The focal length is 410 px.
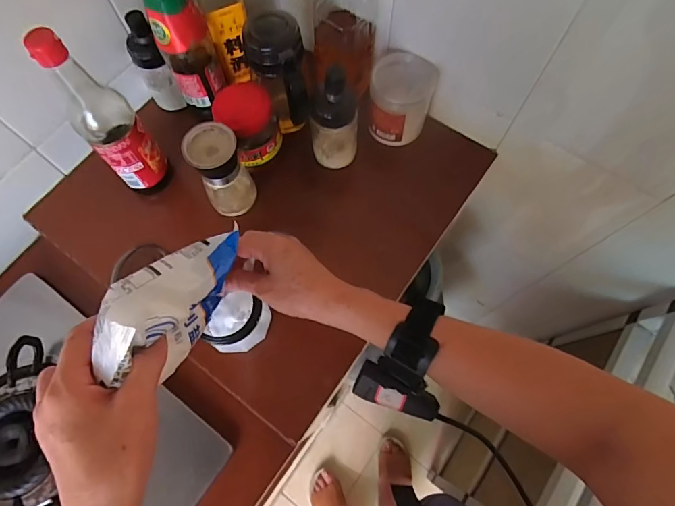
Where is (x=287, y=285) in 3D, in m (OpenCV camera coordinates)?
(-0.044, 0.028, 0.353)

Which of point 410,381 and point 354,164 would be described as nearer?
point 410,381

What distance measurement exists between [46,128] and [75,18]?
0.494 feet

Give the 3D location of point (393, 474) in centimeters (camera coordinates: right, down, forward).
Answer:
(15.8, 62.6, 116.7)

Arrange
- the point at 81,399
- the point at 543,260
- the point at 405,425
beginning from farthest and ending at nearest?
1. the point at 405,425
2. the point at 543,260
3. the point at 81,399

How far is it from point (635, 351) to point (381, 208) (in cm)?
44.5

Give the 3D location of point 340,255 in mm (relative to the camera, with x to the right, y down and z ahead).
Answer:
(5, 4, 745)

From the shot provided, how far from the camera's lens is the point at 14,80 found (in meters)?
0.514

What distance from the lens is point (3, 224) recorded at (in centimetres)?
56.4

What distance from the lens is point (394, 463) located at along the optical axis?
1.181 meters

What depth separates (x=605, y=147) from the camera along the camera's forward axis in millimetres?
686

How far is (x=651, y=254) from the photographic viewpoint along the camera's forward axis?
0.641 metres

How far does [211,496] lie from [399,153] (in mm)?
555

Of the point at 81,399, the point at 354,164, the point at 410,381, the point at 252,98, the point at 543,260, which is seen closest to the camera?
the point at 81,399

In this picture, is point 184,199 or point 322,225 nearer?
point 184,199

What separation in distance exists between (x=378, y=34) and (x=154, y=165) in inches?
14.02

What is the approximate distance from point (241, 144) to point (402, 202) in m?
0.295

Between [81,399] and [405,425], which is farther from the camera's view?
[405,425]

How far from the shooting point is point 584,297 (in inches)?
32.40

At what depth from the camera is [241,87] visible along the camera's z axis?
50.6 cm

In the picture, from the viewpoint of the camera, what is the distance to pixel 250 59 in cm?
51.4

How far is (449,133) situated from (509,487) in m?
0.622

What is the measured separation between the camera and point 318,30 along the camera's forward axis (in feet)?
1.795
